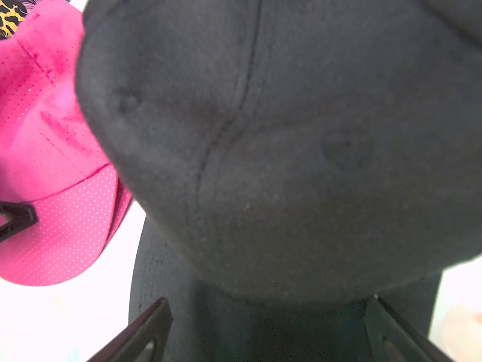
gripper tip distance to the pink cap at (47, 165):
22.2 cm
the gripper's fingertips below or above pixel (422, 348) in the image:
above
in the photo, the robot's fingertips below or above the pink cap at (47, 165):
below
